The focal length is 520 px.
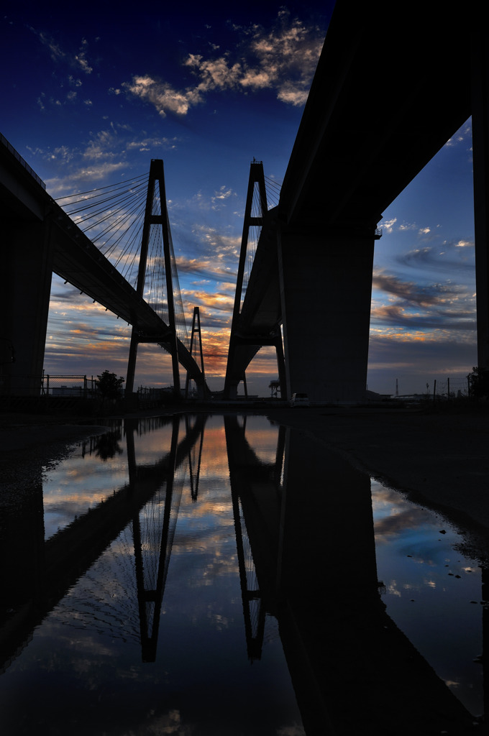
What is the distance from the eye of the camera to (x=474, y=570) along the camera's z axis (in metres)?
3.75

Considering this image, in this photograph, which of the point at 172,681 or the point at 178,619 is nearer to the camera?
the point at 172,681

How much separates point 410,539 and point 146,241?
191 ft

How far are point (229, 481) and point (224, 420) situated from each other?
20.3 m

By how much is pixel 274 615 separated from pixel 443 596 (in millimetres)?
1106

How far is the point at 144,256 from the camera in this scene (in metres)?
59.2

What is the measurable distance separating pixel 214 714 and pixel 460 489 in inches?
214

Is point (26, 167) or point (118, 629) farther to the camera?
point (26, 167)

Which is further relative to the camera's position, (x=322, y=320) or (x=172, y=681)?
(x=322, y=320)

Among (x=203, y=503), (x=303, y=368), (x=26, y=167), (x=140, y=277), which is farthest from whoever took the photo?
(x=140, y=277)

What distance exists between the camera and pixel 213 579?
359 centimetres

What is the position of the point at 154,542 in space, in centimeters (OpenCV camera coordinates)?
(-78, 151, 453)

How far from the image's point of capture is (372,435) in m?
14.6

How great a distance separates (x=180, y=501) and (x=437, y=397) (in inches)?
937

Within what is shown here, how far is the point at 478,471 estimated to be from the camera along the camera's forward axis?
7.71 metres

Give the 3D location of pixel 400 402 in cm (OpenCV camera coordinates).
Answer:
(1558, 342, 5225)

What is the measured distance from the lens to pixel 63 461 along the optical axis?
10.2 m

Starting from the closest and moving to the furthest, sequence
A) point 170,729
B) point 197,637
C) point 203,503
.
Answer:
point 170,729, point 197,637, point 203,503

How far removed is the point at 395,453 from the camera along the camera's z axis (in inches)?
414

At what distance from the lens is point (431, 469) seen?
8273 millimetres

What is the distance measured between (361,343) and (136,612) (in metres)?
41.2

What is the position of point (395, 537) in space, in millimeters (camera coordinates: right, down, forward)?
(1353, 1527, 4688)

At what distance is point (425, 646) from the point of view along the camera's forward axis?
2562 mm
